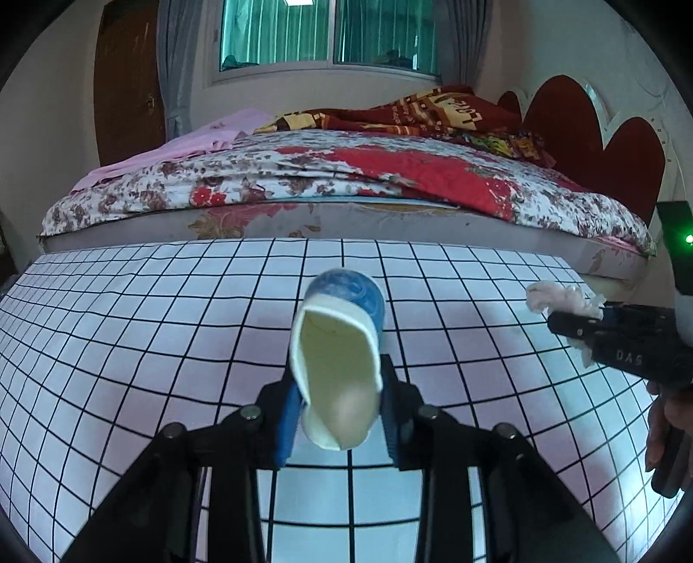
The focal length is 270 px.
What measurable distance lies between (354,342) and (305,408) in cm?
3.8

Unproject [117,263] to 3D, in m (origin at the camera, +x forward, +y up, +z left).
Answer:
(0.293, 0.047, 0.331)

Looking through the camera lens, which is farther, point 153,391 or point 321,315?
point 153,391

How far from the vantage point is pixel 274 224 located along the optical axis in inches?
15.11

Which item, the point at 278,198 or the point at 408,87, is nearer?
the point at 278,198

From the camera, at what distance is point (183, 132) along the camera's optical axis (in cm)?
131.7

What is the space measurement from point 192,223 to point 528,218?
575mm

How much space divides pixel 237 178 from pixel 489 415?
42.3cm

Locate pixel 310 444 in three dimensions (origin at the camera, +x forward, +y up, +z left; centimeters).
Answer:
(14.5, -9.2, 1.7)

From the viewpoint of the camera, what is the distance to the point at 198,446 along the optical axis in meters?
0.063

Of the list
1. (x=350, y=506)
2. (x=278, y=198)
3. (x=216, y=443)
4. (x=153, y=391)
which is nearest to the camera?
(x=216, y=443)

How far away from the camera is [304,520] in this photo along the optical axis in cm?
10.7

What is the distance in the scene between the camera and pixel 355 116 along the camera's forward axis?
3.583 feet

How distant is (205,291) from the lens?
0.255 m

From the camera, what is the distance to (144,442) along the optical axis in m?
0.127

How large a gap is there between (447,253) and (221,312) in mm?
279

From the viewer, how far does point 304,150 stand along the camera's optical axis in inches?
16.12

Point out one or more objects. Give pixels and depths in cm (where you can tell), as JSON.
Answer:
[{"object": "bed", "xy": [347, 182], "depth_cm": 36.5}, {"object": "bag", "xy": [559, 299], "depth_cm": 15.8}, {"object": "checked table", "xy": [130, 329], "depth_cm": 20.5}, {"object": "red heart-shaped headboard", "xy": [607, 143]}]
